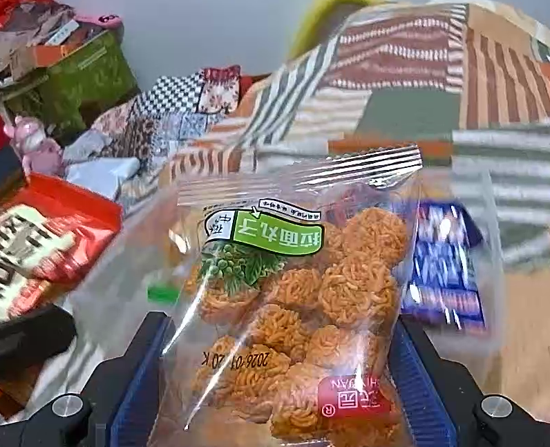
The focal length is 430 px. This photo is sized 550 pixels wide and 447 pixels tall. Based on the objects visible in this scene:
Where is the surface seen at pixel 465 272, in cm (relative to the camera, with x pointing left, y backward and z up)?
(-9.5, -19.9, -2.5)

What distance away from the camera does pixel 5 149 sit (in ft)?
3.454

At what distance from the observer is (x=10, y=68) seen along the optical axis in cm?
139.2

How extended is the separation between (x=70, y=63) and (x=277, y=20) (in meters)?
0.814

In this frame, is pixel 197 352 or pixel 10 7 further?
pixel 10 7

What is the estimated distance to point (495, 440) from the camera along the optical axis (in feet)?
0.210

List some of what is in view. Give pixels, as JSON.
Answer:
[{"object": "clear plastic storage bin", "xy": [488, 258]}]

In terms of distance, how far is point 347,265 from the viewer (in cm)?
11.5

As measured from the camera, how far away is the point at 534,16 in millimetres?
1168

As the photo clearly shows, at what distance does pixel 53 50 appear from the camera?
1.376 m

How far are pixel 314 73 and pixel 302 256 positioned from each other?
528 millimetres

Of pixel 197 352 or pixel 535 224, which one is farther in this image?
pixel 535 224

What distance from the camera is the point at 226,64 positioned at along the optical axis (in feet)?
5.518

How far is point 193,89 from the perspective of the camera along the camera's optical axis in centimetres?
104.9

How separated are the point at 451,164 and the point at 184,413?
0.329 meters

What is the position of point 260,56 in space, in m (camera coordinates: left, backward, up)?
(0.060, -1.621, 0.665)

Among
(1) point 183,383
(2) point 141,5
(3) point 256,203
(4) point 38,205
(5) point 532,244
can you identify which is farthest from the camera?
(2) point 141,5

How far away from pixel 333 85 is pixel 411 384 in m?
0.484
